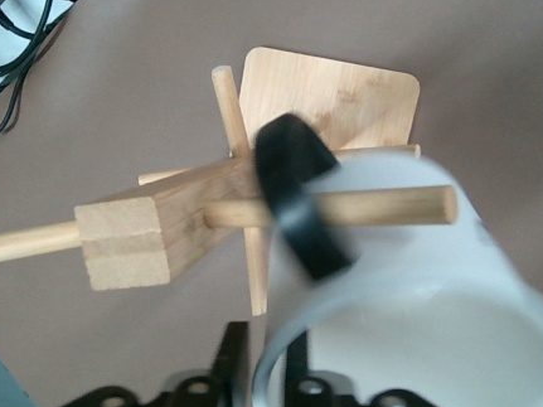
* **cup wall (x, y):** (x=428, y=342)
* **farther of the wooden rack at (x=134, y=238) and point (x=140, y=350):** point (x=140, y=350)
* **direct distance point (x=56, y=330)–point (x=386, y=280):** 0.523 metres
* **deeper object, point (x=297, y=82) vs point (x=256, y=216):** point (x=297, y=82)
